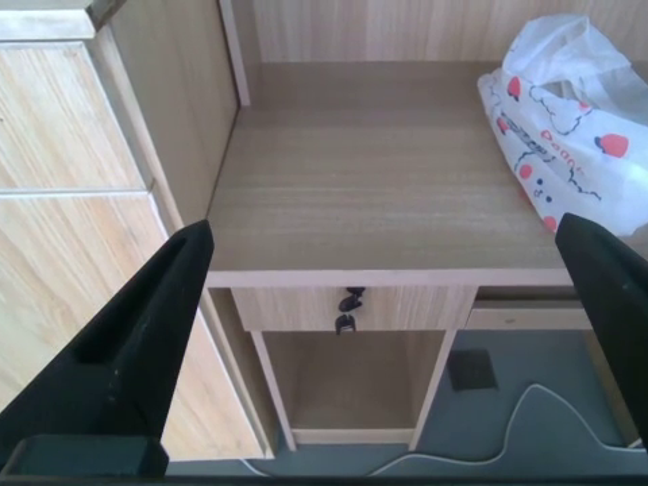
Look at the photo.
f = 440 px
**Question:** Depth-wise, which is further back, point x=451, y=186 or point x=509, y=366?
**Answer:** point x=509, y=366

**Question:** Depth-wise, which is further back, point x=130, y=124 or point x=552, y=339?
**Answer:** point x=552, y=339

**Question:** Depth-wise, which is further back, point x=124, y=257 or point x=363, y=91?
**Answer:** point x=363, y=91

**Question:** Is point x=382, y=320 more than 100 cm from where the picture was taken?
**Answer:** no

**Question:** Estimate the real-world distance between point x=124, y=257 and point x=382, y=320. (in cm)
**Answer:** around 28.9 cm

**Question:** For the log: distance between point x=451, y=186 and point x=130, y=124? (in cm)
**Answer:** around 34.7 cm

